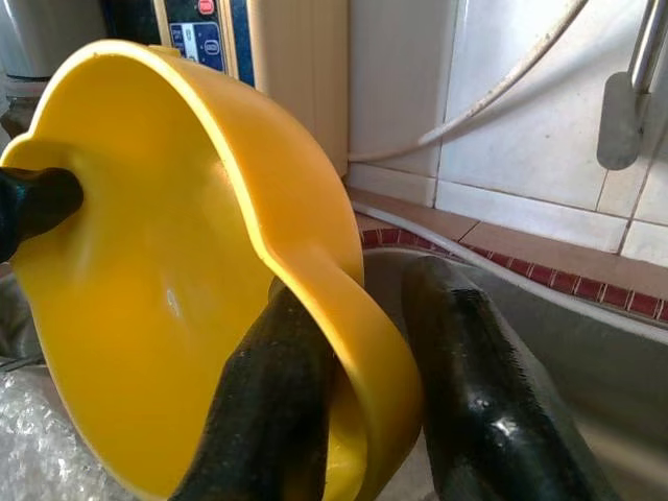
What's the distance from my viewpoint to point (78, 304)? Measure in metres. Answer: 0.165 metres
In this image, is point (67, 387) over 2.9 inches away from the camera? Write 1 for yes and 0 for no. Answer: 1
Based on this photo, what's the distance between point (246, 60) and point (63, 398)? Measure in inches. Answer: 11.8 inches
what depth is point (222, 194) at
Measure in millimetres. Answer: 156 millimetres
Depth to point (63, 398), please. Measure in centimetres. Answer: 14.3 centimetres
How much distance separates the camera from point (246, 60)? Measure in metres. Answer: 0.355 metres
